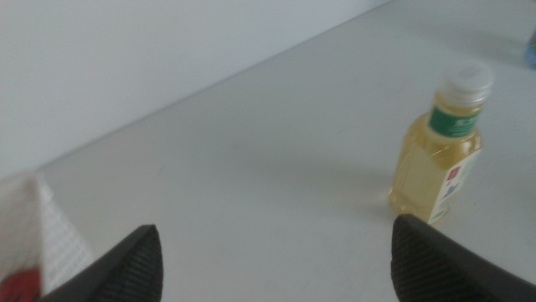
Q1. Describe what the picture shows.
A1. A bottle of pale yellow liquid with a white cap stands on a grey surface, with two dark gripper fingers at the bottom edge, part of a white object with something red at the left, and a bit of something blue at the top right.

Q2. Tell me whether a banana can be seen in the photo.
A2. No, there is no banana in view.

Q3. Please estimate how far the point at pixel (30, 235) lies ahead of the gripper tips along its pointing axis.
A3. 11.1in

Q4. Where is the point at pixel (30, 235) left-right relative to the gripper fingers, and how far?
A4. left by 11.1in

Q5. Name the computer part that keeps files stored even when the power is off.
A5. The storage drive, such as an SSD

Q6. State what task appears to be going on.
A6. The gripper may be about to pick up the bottle, though it isn't holding anything yet.

